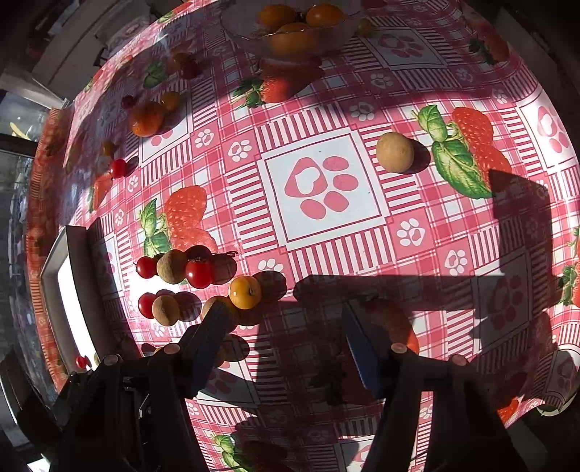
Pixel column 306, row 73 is 0 mm above the table.
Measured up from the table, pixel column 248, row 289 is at 17 mm.
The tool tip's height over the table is 17 mm.
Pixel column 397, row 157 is 20 mm above the table.
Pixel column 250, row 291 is 17 mm above the table.
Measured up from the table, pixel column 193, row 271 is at 18 mm.
